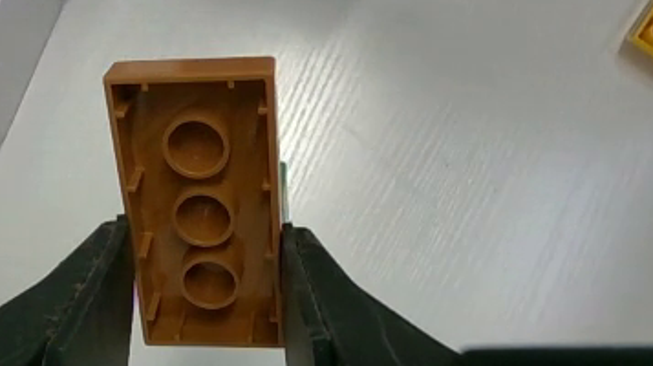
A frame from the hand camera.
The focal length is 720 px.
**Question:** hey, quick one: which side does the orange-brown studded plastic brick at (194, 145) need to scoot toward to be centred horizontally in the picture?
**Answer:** Right.

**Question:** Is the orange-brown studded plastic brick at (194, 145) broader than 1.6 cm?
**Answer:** Yes.

